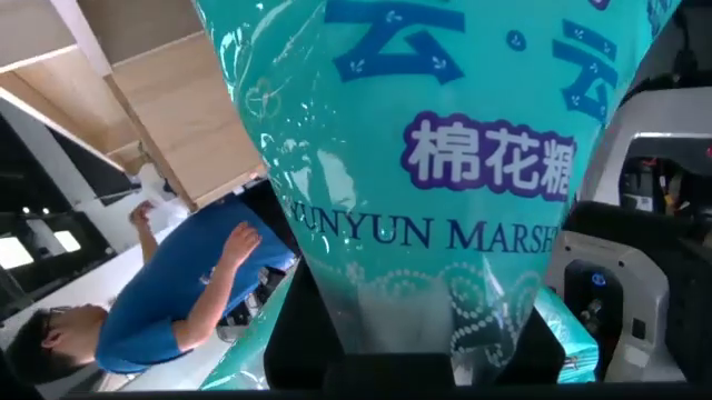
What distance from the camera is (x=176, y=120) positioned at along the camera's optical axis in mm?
812

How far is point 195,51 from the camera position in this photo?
81.7 centimetres

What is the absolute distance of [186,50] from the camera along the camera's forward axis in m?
0.810

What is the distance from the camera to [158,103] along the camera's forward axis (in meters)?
0.794

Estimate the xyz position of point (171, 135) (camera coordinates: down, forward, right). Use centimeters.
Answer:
(-14.2, 81.0, -40.7)

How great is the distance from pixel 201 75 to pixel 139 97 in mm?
140

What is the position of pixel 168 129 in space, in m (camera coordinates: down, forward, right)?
(-0.154, 0.806, -0.413)

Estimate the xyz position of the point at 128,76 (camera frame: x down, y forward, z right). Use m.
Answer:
(-0.261, 0.768, -0.480)

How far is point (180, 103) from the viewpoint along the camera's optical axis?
812 mm

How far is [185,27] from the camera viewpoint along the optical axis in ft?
2.617

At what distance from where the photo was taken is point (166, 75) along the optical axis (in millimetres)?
796

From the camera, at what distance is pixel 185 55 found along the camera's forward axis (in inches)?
31.87

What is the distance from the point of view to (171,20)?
2.581 feet
